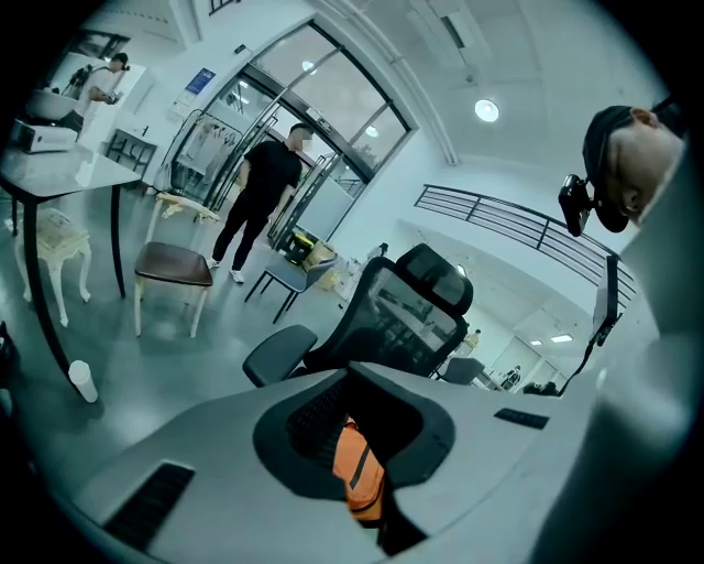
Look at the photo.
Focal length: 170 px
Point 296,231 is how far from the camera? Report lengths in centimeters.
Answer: 343.1 cm.
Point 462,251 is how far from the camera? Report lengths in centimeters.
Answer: 335.1 cm.
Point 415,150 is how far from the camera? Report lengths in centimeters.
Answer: 337.5 cm.
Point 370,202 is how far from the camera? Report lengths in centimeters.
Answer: 360.4 cm.
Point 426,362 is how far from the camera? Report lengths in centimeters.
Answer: 62.0 cm.
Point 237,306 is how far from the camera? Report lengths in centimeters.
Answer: 130.7 cm.
